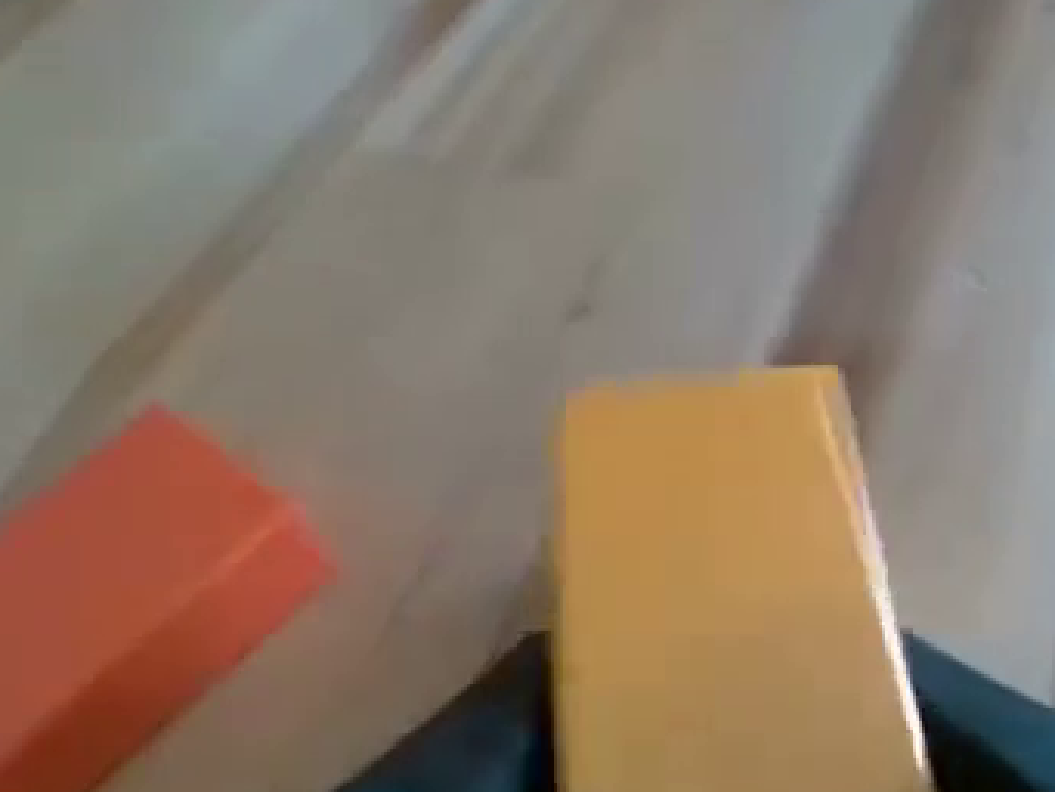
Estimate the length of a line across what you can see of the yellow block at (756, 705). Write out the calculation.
Physical size ~ 2.9 cm
Edge pixels: (555, 717), (908, 697)
Size in pixels = sqrt((908 - 555)**2 + (717 - 697)**2) = 354 px
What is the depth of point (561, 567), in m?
0.092
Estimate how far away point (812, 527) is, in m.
0.092
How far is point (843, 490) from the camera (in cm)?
9.4
